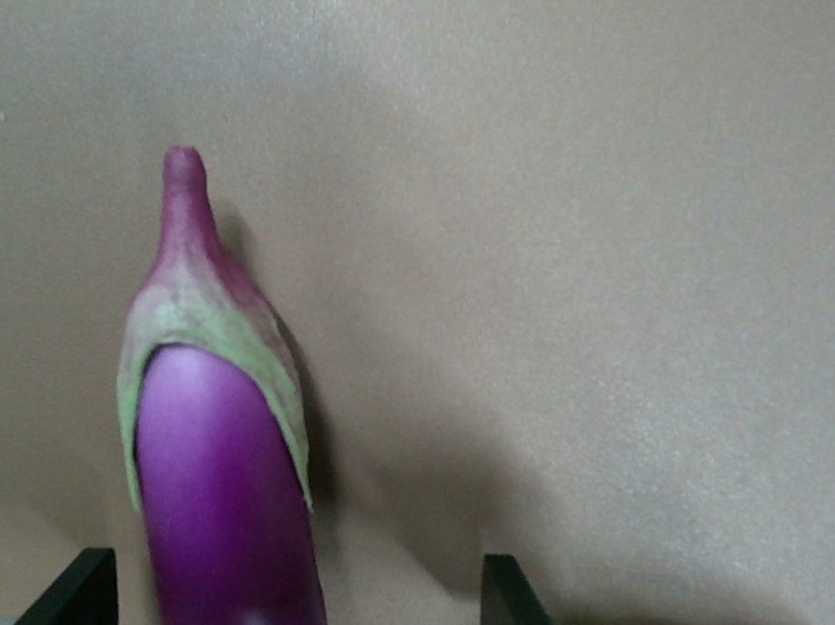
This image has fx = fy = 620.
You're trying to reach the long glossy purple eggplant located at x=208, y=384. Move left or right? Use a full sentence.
The lateral correction needed for the long glossy purple eggplant located at x=208, y=384 is to the left.
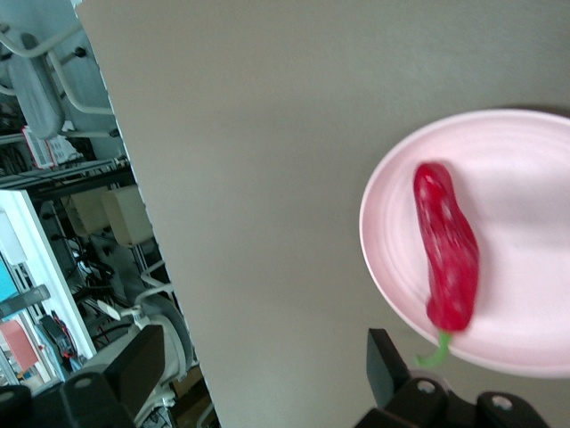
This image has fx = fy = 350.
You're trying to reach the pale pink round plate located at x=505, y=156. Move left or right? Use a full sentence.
The lateral correction needed for the pale pink round plate located at x=505, y=156 is to the right.
